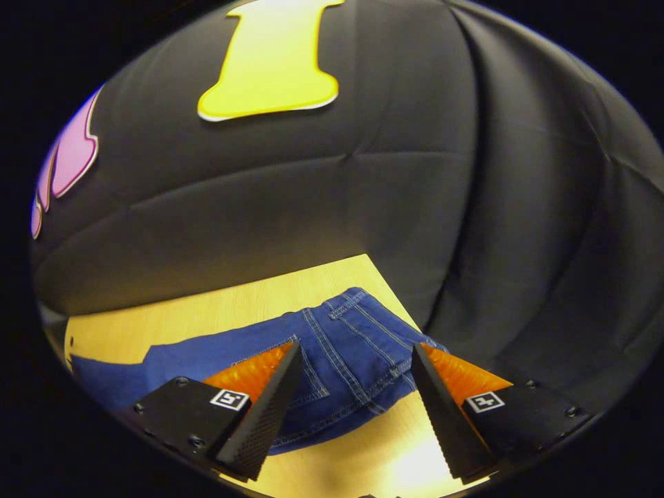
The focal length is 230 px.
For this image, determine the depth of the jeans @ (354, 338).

about 211 millimetres

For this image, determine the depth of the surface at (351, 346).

about 203 millimetres

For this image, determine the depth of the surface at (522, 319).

about 347 millimetres

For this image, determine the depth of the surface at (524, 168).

about 253 millimetres

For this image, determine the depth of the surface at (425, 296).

about 528 millimetres

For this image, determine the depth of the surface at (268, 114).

about 192 millimetres

